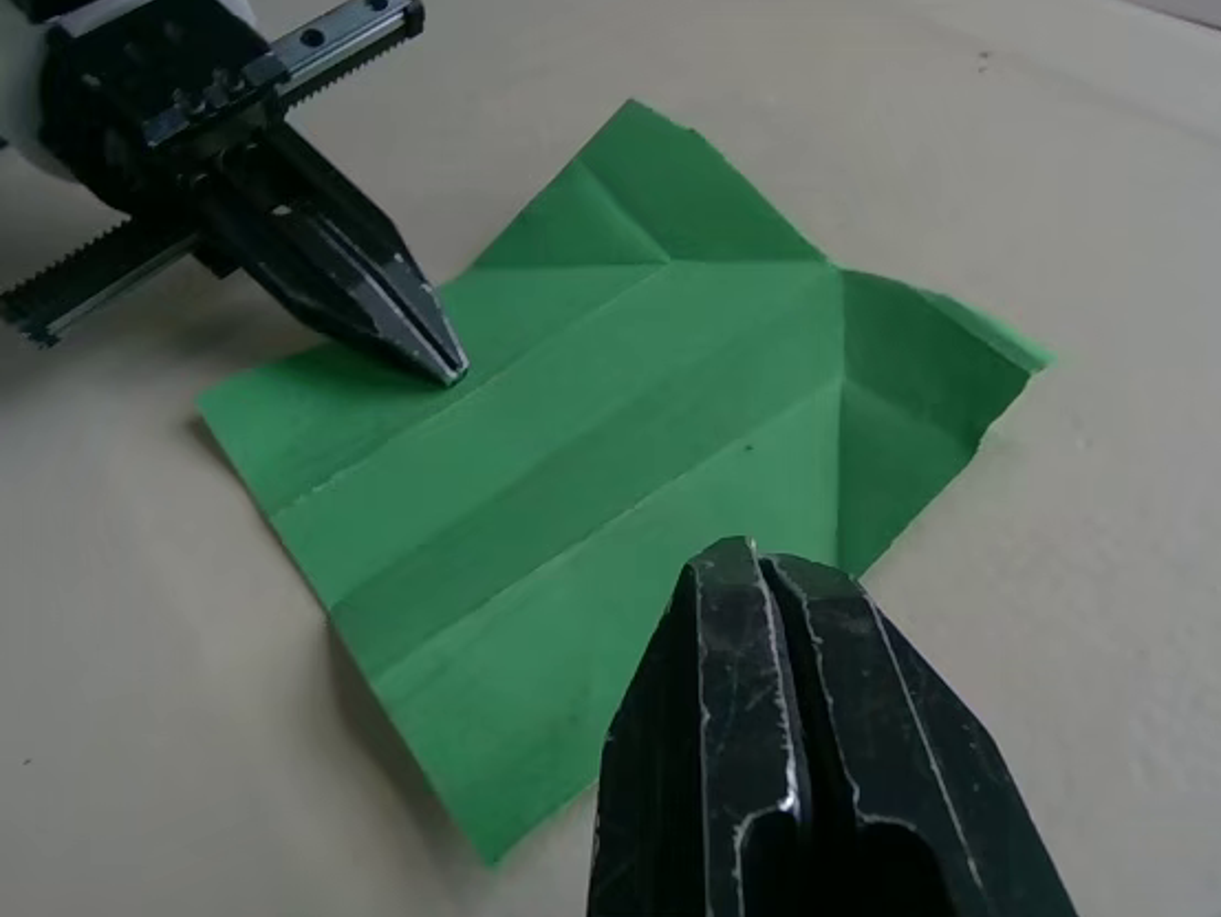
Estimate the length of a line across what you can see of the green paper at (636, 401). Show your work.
True size ≈ 14.8 cm
Edge pixels: (342, 633), (822, 256)
Size in the image = √((822 - 342)² + (633 - 256)²) = 610 px
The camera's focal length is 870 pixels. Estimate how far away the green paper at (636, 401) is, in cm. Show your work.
Depth = focal length × true size / size in the image = 870 × 14.8 / 610 = 21.1 cm
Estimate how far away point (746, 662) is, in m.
0.07
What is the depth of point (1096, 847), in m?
0.14
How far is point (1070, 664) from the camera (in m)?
0.15
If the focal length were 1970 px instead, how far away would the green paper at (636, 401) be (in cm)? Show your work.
Depth = focal length × true size / size in the image = 1970 × 14.8 / 610 = 47.8 cm
